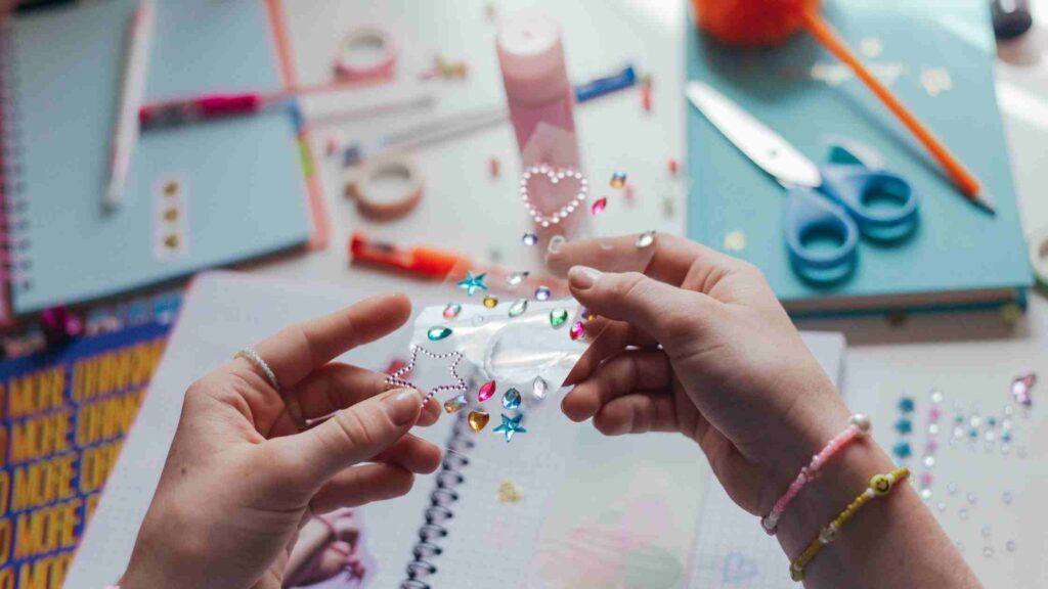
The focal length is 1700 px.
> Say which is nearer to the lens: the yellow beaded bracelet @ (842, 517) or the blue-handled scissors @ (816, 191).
The yellow beaded bracelet
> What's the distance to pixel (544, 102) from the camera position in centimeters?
77.4cm
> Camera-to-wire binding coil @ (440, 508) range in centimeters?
76.4cm
